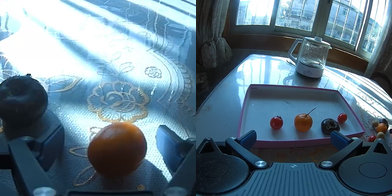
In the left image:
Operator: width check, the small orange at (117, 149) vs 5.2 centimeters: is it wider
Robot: No.
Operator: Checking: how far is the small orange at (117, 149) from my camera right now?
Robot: 128 millimeters.
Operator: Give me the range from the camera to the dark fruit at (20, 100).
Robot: 159 millimeters.
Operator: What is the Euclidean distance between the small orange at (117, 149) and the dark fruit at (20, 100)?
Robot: 83 millimeters.
